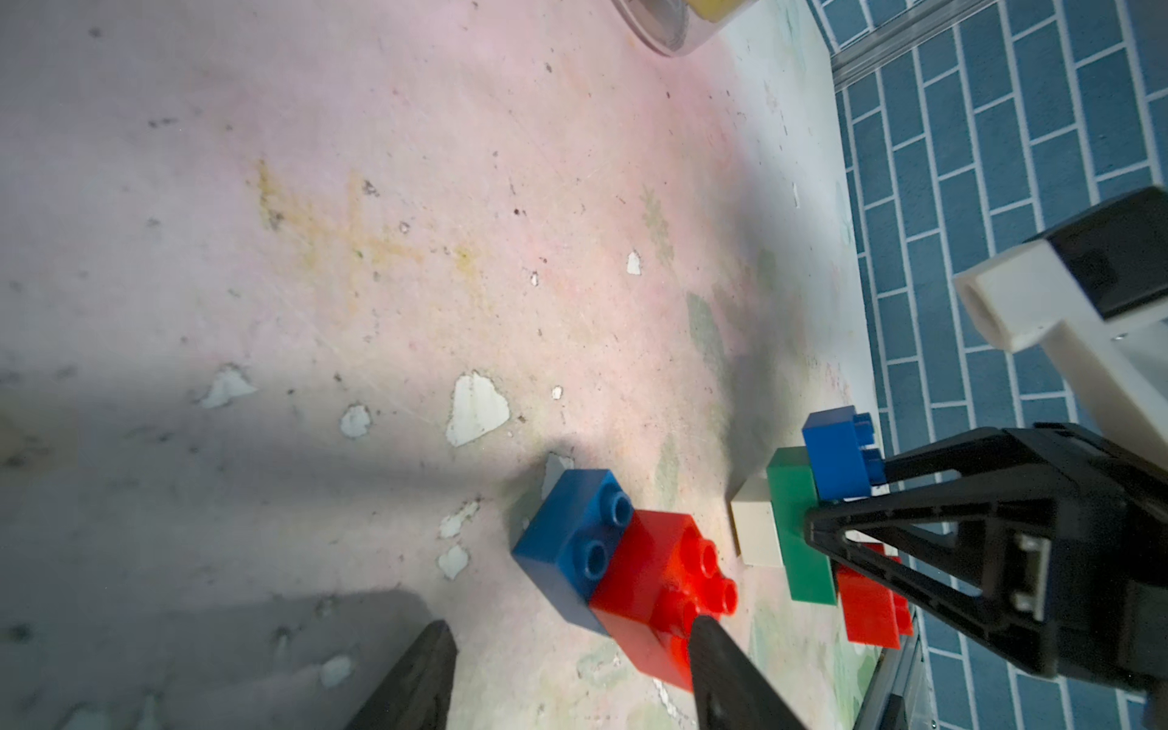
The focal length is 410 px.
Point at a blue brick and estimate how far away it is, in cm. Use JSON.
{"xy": [573, 533], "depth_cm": 10.8}
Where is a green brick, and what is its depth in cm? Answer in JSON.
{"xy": [788, 469], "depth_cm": 19.2}
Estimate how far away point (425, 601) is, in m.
0.095
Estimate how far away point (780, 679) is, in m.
0.232
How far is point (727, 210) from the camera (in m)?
0.248
